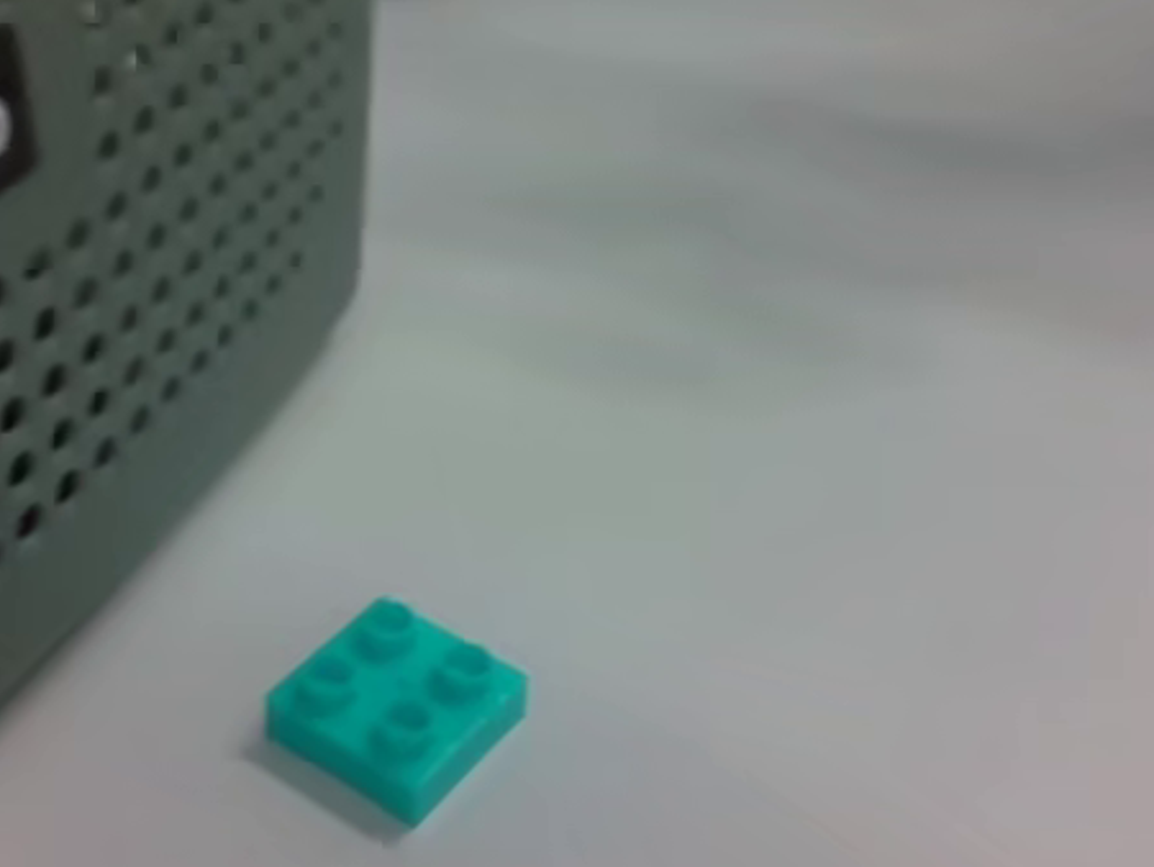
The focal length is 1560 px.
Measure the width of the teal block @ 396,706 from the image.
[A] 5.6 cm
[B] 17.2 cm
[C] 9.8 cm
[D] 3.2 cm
[D]

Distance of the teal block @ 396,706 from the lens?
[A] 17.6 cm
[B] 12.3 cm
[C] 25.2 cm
[C]

